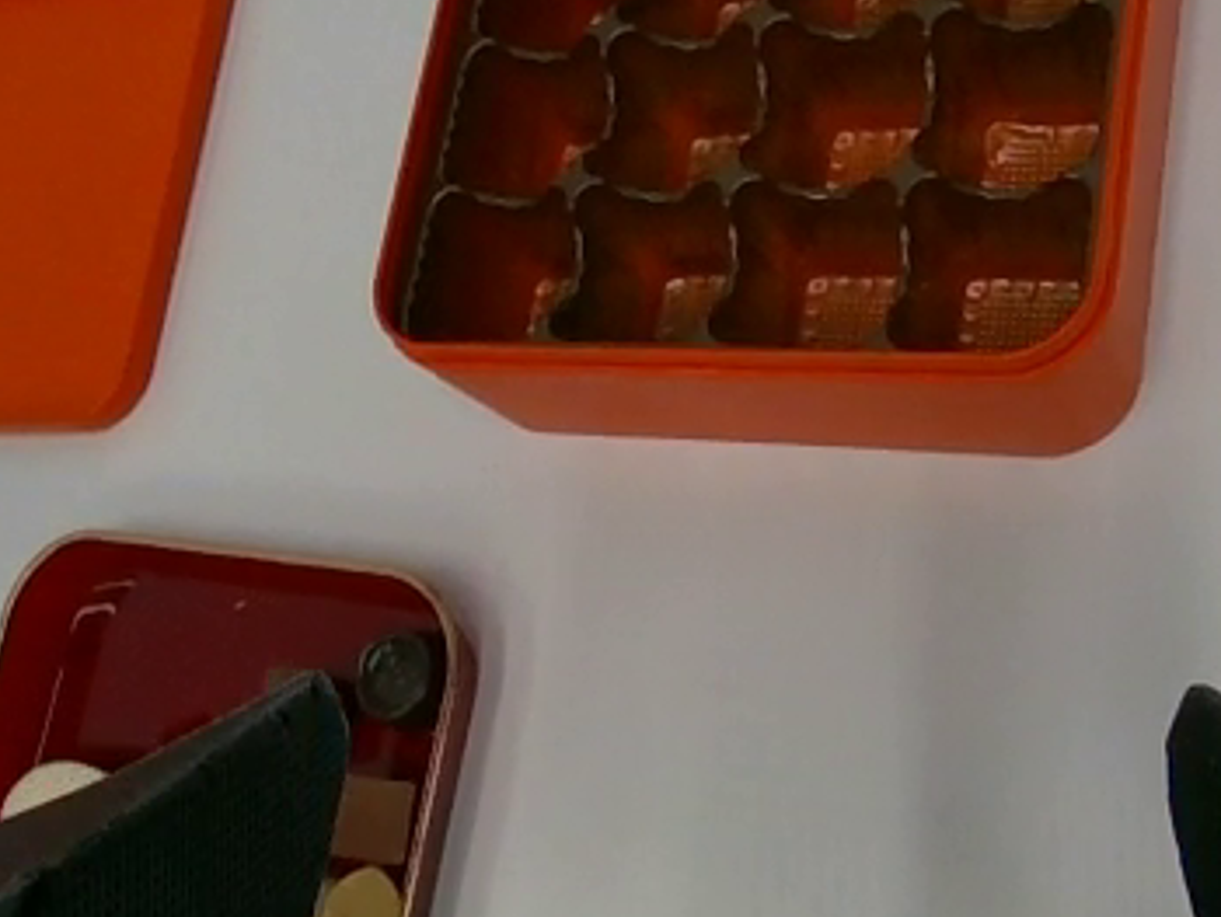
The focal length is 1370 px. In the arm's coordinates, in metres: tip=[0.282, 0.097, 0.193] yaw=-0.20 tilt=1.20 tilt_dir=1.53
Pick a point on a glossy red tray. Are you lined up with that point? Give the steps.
Glossy red tray: at (130, 643)
Spot straight below the gripper: (1052, 850)
Gap right in the image: about -0.277 m
Gap up in the image: about 0.066 m
Image right, in the arm's axes = (cos(yaw), sin(yaw)) = (cos(-0.20), sin(-0.20)) = (0.980, -0.199)
Image up, in the arm's axes = (-sin(yaw), cos(yaw)) = (0.199, 0.980)
Move = gap right * image right + gap up * image up = -0.277 * (0.980, -0.199) + 0.066 * (0.199, 0.980) = (-0.258, 0.120) m
Target = tip + move = (0.282, 0.097) + (-0.258, 0.120) = (0.024, 0.217) m
Distance to move = sqrt((-0.258)^2 + 0.120^2) = 0.285 m
Lined up (within 0.02 m)? 0.285 >= 0.02, so no
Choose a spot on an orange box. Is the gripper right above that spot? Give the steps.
Orange box: at (790, 137)
Spot straight below the gripper: (1052, 850)
Gap right in the image: about -0.052 m
Gap up in the image: about 0.175 m
Image right, in the arm's axes = (cos(yaw), sin(yaw)) = (cos(-0.20), sin(-0.20)) = (0.980, -0.199)
Image up, in the arm's axes = (-sin(yaw), cos(yaw)) = (0.199, 0.980)
Move = gap right * image right + gap up * image up = -0.052 * (0.980, -0.199) + 0.175 * (0.199, 0.980) = (-0.016, 0.182) m
Target = tip + move = (0.282, 0.097) + (-0.016, 0.182) = (0.266, 0.279) m
Distance to move = sqrt((-0.016)^2 + 0.182^2) = 0.183 m
Lined up (within 0.02 m)? 0.183 >= 0.02, so no
